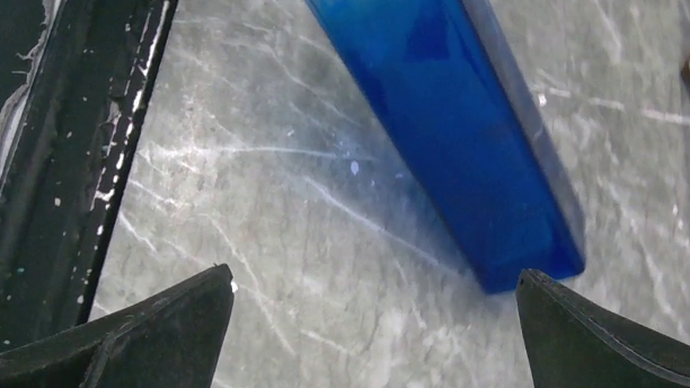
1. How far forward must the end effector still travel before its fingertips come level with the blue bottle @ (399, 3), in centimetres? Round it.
11 cm
